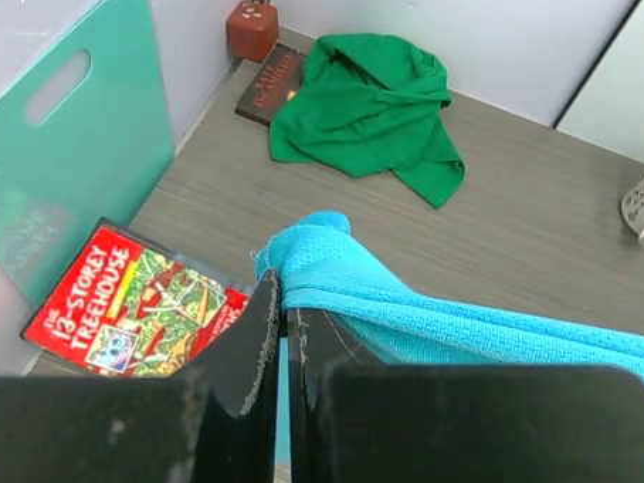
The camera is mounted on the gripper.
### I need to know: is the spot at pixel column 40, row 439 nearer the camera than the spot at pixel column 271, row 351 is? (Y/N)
Y

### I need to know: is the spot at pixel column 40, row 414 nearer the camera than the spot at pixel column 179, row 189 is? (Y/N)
Y

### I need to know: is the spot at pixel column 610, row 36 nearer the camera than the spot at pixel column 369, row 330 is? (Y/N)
N

